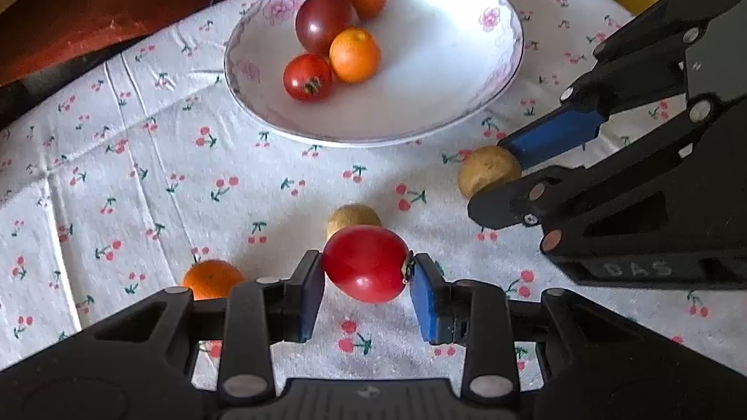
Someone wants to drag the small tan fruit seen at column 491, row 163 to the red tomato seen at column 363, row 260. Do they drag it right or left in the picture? left
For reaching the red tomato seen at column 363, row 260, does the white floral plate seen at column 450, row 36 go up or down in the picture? down
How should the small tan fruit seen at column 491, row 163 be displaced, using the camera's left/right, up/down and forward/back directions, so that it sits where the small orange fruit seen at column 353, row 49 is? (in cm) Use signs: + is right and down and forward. -6.0, -6.4, +5.8
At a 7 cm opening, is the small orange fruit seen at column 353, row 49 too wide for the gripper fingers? no
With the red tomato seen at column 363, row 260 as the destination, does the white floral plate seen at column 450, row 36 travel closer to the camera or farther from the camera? closer
